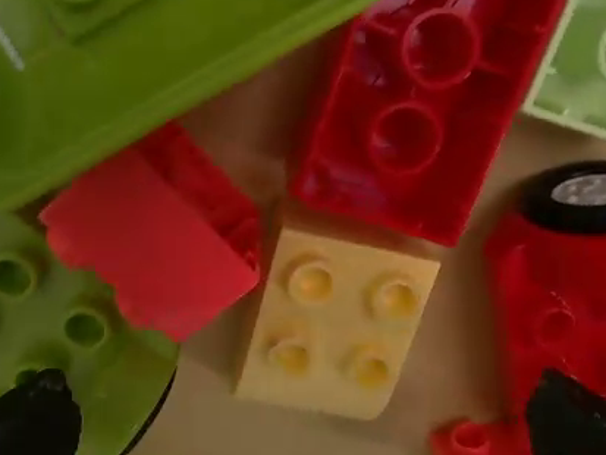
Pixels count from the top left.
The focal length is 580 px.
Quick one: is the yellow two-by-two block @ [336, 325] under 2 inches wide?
Yep
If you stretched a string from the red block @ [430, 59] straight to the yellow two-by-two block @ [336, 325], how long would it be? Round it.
Roughly 2 inches
